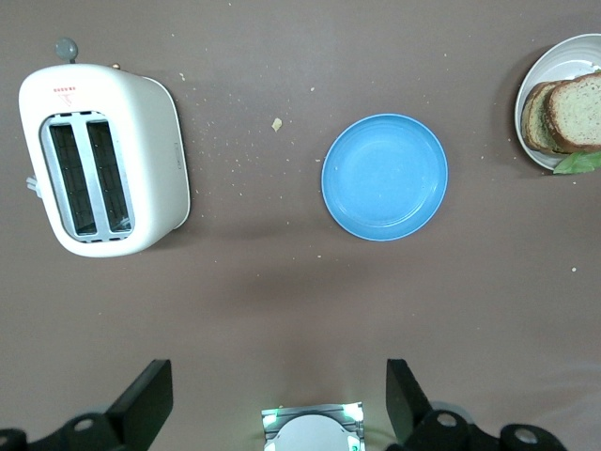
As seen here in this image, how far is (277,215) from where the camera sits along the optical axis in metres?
0.60

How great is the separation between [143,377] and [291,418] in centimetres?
65.6

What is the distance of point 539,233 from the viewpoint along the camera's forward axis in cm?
61.9

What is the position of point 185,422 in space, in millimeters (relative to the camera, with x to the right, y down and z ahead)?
(-230, 375, 702)

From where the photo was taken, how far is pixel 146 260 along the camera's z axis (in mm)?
613

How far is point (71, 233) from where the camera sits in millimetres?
436

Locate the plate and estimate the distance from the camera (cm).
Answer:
(549, 67), 54.3 cm

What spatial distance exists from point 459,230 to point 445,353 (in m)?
0.24

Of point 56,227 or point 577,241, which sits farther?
point 577,241

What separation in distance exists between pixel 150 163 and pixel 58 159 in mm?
103

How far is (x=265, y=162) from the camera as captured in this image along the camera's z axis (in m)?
0.58

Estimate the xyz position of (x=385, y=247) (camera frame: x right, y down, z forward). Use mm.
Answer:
(139, 31, 619)

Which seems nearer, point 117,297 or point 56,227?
point 56,227

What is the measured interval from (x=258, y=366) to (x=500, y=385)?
1.538 feet

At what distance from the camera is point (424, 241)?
2.028 feet

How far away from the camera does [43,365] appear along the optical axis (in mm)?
660

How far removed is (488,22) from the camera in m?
0.53

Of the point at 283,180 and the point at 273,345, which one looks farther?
the point at 273,345
